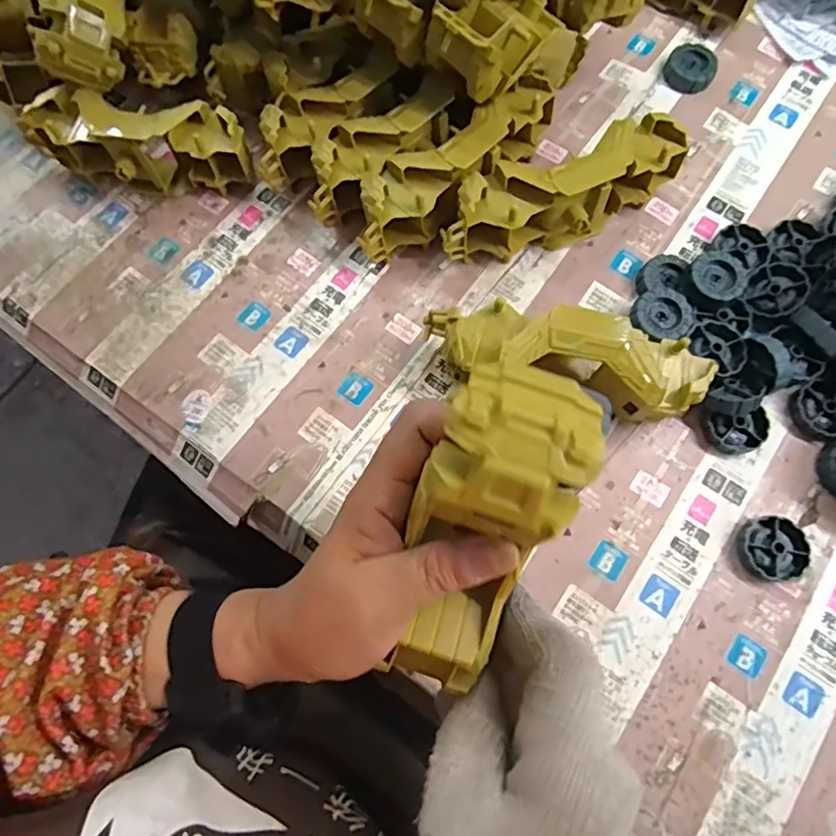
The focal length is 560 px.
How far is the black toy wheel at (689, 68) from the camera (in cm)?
45.1
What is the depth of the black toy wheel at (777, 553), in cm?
34.9
